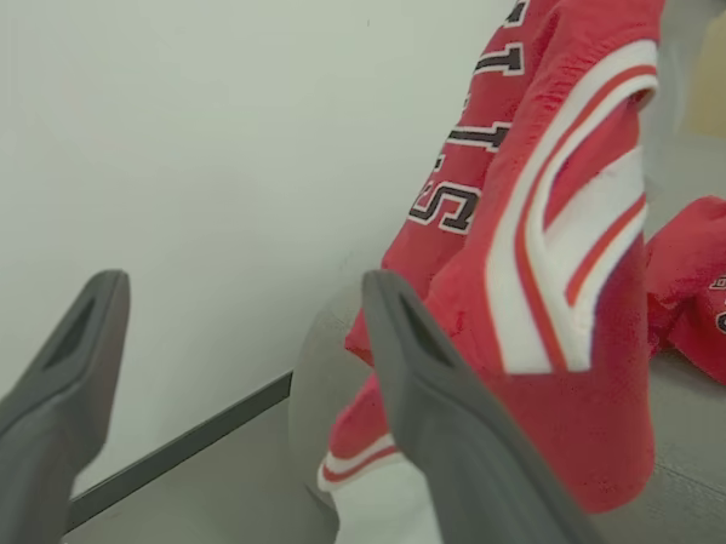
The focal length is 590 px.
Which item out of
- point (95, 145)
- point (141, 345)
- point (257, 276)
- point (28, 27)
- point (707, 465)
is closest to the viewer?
point (707, 465)

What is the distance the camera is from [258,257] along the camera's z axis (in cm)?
89.9

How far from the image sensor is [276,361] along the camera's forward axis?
1005 mm

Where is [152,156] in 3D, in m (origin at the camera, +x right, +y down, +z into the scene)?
(-0.267, -0.146, 0.706)

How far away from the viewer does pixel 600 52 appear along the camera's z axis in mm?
210

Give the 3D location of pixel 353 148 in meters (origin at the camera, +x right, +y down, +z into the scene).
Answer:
(-0.017, -0.209, 0.993)

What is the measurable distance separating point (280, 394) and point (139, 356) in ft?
1.045

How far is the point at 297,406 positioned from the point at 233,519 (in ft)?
0.808

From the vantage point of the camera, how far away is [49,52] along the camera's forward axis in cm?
57.5

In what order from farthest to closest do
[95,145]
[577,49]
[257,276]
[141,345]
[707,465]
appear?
[257,276], [141,345], [95,145], [707,465], [577,49]

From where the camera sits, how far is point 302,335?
103.6cm

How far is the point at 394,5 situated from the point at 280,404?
27.85 inches

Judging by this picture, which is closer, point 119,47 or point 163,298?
point 119,47

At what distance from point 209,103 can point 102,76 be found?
154mm

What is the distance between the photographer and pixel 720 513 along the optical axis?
0.445 meters

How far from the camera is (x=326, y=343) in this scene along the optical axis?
642 mm

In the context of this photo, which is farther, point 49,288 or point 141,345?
point 141,345

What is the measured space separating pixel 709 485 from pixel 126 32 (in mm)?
695

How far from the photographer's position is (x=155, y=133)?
70.2 cm

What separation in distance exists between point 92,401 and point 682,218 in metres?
0.558

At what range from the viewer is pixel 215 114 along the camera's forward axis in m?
0.762

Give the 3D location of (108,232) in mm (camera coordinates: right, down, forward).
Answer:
(-318, -49, 691)

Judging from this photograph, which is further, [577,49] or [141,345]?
[141,345]
